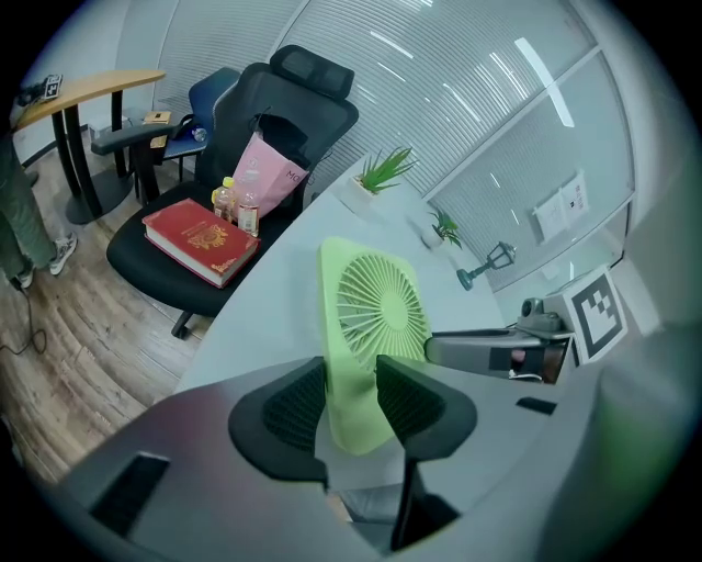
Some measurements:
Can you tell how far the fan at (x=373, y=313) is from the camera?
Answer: 134 mm
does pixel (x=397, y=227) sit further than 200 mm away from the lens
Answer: yes
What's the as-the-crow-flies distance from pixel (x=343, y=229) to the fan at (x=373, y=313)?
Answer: 140 mm
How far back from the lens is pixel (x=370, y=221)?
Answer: 293 mm
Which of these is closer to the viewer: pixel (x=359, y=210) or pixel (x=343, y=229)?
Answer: pixel (x=343, y=229)
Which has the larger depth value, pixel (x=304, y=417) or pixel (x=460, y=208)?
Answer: pixel (x=460, y=208)
